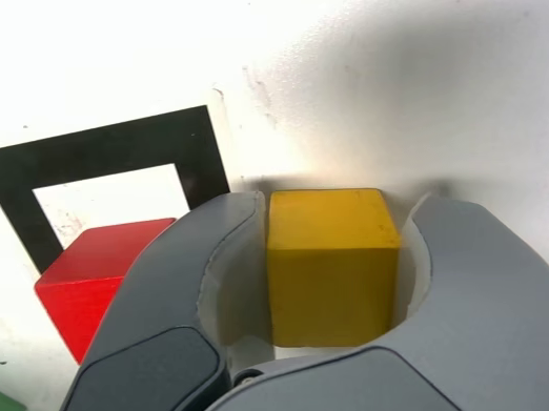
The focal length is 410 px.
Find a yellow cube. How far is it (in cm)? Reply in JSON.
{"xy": [333, 243], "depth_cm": 12.0}
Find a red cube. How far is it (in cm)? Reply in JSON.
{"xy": [76, 290], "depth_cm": 13.8}
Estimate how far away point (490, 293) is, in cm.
7.1
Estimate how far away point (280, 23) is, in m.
0.127
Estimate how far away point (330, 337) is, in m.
0.132
